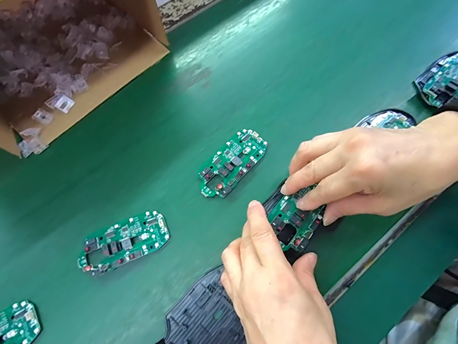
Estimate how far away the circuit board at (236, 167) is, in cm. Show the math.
Opposite edges: (259, 135), (201, 193)
Actual size ≈ 9.9 cm
Size in the image = √((259 - 201)² + (193 - 135)²) = 82 px
Focal length ≈ 240 px
Depth = focal length × actual size / size in the image = 240 × 9.9 / 82 = 29.0 cm
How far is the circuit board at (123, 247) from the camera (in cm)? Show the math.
Opposite edges: (77, 263), (167, 224)
Actual size ≈ 10.8 cm
Size in the image = √((167 - 77)² + (263 - 224)²) = 98 px
Depth = focal length × actual size / size in the image = 240 × 10.8 / 98 = 26.4 cm
